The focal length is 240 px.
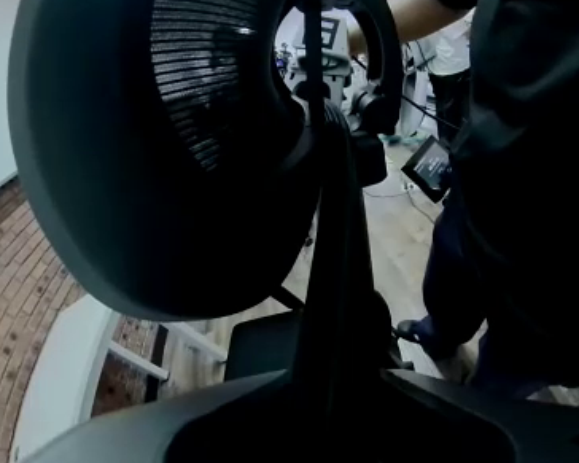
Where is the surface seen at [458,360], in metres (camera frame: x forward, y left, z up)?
(0.773, -0.711, -0.552)

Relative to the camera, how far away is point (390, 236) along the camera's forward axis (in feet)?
4.473

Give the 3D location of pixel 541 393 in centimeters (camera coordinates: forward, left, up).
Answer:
(43.7, -86.3, -56.5)

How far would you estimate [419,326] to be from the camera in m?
0.835

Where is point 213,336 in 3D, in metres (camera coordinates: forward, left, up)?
(1.429, 0.494, -0.649)

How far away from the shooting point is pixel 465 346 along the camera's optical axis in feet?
2.645

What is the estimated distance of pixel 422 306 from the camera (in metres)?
0.962

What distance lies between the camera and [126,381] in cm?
113.5

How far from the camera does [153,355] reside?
1.402 metres

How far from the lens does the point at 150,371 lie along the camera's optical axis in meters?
1.236

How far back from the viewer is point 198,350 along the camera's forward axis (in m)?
1.409

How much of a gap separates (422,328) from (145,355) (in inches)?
63.63

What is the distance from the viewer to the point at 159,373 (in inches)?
50.40
